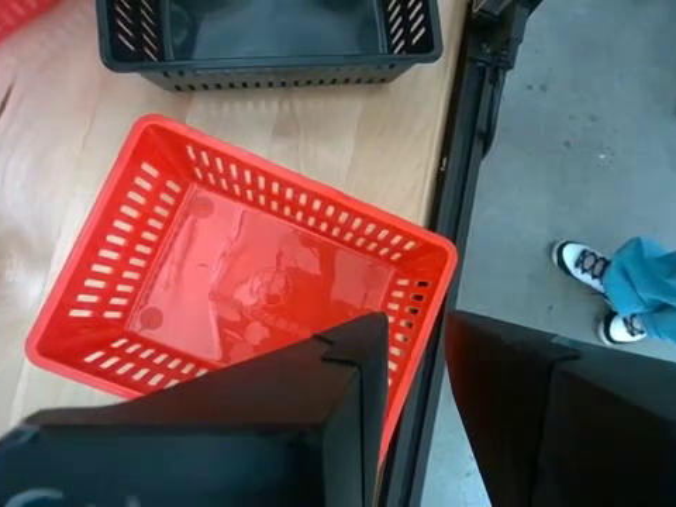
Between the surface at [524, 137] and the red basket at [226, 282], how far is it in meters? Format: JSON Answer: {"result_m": 1.089}
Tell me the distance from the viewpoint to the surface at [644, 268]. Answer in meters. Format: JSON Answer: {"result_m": 0.919}
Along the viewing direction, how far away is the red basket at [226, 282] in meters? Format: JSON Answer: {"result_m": 0.259}
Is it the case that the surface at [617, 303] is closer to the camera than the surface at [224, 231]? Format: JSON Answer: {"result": false}
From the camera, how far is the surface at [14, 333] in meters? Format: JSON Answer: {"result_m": 0.245}
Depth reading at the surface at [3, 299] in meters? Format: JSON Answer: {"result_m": 0.247}
